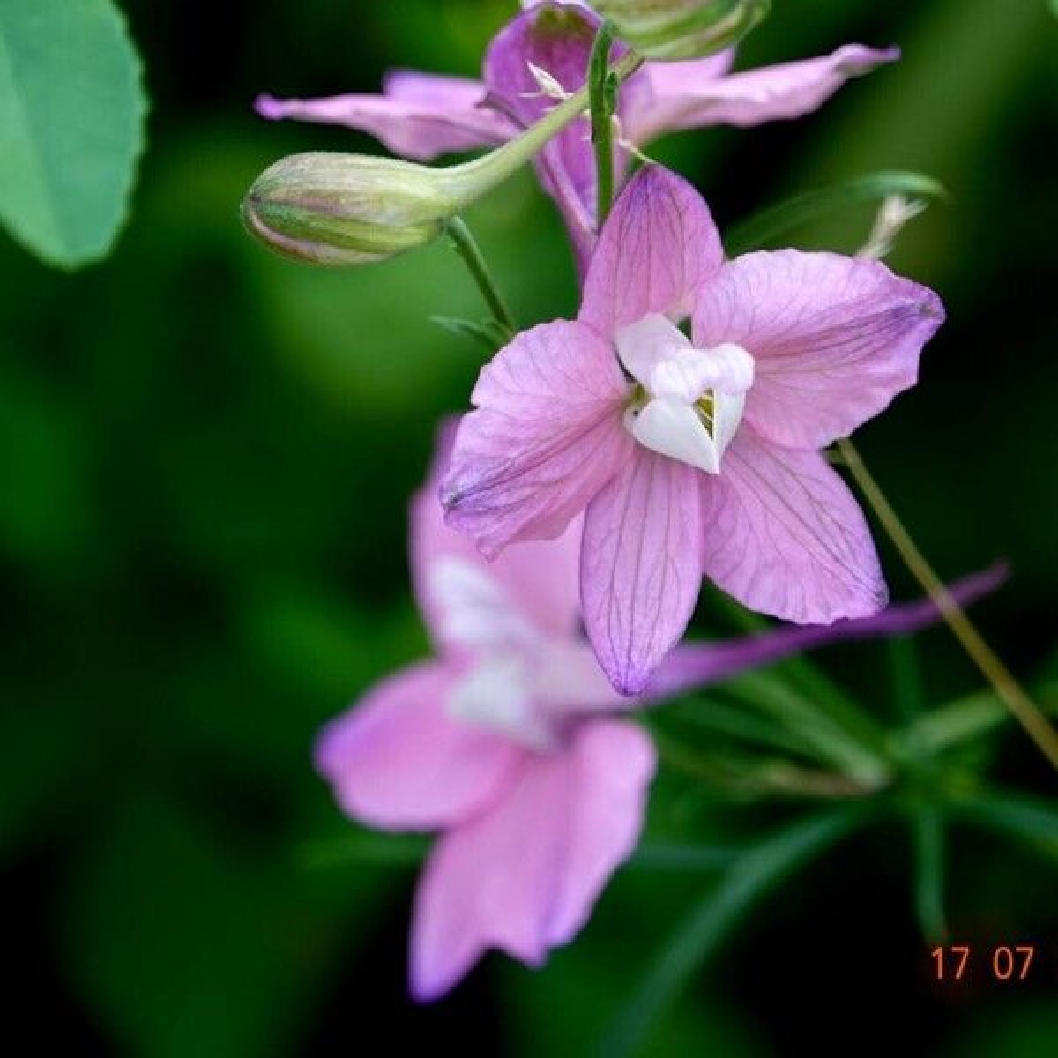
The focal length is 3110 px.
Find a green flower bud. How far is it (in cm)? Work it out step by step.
Location: (385, 194)
Edge pixels: (254, 233), (635, 67)
Size in the image = sqrt((635 - 254)**2 + (233 - 67)**2) = 416 px
True size ~ 2.2 cm
Distance from the camera = focal length * true size / size in the image = 3110 * 2.2 / 416 = 16.4 cm
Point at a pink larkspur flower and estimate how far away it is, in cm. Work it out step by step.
Location: (522, 743)
Edge pixels: (411, 986), (998, 568)
Size in the image = sqrt((998 - 411)**2 + (986 - 568)**2) = 721 px
True size ~ 5.0 cm
Distance from the camera = focal length * true size / size in the image = 3110 * 5.0 / 721 = 21.6 cm
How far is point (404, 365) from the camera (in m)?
0.29
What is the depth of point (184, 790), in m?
0.30
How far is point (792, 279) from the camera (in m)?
0.16
